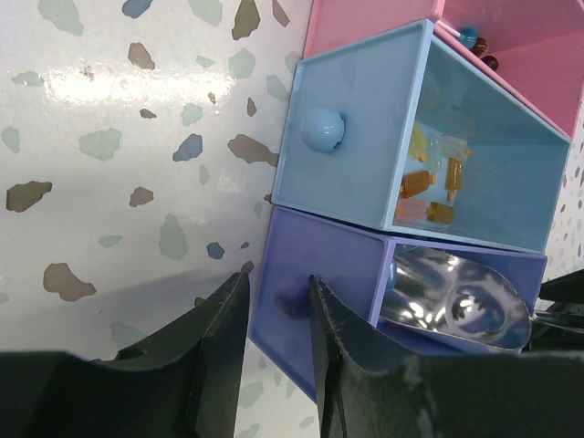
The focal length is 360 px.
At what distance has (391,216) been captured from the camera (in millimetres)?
123

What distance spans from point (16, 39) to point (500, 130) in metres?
0.24

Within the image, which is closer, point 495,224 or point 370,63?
point 370,63

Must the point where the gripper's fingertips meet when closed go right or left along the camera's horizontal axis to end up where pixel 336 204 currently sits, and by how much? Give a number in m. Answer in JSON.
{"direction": "right", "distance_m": 0.024}

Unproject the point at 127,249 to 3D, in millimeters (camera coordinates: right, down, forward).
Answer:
(-71, 12, 147)

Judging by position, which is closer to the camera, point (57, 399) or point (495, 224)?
point (57, 399)

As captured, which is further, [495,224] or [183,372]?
[495,224]

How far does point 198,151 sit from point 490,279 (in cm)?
18.8

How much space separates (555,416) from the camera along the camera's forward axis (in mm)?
30

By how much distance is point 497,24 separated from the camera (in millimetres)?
221

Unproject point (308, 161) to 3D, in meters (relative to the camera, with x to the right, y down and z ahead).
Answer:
(0.005, -0.028, 0.162)

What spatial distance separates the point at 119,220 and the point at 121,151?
0.03 m

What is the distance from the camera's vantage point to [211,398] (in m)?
0.08

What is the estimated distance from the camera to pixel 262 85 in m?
0.17

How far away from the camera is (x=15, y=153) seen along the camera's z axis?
12.1 cm

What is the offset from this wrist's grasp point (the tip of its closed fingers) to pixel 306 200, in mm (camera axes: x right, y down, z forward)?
(12, -34, 12)

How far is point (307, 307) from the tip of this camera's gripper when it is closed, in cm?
1.8

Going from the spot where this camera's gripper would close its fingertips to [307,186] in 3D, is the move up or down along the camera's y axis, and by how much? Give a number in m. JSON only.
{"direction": "up", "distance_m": 0.040}

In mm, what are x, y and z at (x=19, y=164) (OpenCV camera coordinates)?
(-97, -20, 122)

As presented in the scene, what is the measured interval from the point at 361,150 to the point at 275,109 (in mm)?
63

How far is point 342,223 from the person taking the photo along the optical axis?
0.465ft

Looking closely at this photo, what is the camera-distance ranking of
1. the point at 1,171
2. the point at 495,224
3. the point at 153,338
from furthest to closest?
the point at 495,224, the point at 1,171, the point at 153,338

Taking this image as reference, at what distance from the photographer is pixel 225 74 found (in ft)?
0.53

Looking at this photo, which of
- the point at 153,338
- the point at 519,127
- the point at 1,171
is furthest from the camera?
the point at 519,127

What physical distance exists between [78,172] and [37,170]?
1.3cm

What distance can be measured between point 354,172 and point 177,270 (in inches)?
3.55

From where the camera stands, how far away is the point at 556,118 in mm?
227
